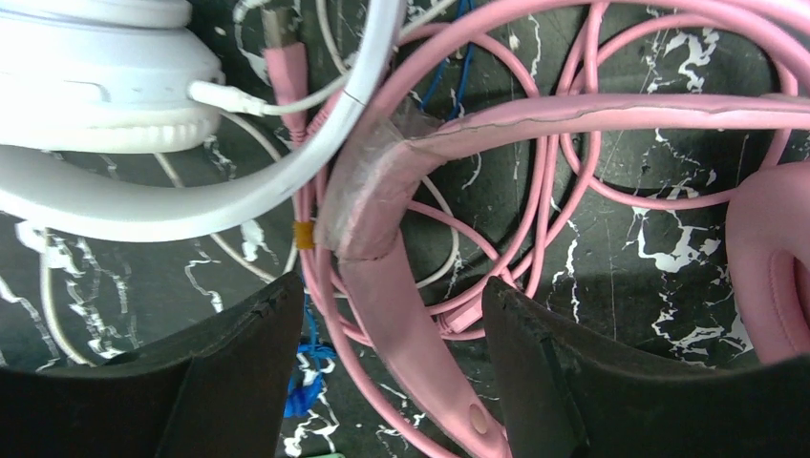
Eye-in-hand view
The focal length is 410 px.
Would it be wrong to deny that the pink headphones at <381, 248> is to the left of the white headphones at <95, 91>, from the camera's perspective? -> No
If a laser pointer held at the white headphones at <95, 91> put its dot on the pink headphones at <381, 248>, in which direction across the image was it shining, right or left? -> Right
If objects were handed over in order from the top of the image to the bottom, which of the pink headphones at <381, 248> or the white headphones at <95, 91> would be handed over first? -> The white headphones
